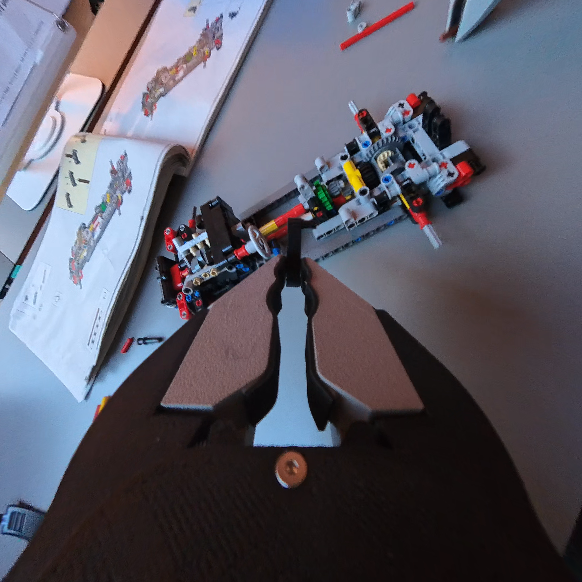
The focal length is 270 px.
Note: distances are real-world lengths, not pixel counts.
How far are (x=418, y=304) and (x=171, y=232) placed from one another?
209mm

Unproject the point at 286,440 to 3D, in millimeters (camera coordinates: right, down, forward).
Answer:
(-3, 103, 187)

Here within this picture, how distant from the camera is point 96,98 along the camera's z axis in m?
0.39

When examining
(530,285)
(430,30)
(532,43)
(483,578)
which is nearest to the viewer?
(483,578)

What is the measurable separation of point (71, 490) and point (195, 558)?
0.03m

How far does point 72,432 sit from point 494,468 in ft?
1.15

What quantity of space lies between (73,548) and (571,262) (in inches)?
8.76

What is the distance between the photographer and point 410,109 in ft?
0.57

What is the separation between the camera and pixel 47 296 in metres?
0.32

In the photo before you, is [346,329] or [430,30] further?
[430,30]

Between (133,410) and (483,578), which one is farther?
(133,410)

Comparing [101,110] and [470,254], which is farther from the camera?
[101,110]

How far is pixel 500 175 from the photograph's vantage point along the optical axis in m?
0.17

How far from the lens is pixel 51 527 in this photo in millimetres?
48

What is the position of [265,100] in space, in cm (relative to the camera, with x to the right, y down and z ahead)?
(-2.5, -19.0, 25.9)

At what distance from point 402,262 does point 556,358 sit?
94 millimetres

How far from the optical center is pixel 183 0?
1.140ft

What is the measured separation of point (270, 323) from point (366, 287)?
114mm

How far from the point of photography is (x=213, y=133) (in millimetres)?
280

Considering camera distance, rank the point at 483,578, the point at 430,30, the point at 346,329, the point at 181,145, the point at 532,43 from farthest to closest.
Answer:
1. the point at 181,145
2. the point at 430,30
3. the point at 532,43
4. the point at 346,329
5. the point at 483,578

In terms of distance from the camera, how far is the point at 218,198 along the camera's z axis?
0.19 metres

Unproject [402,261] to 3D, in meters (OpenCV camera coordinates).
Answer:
(0.077, -0.021, 0.180)

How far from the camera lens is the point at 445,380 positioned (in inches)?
2.80
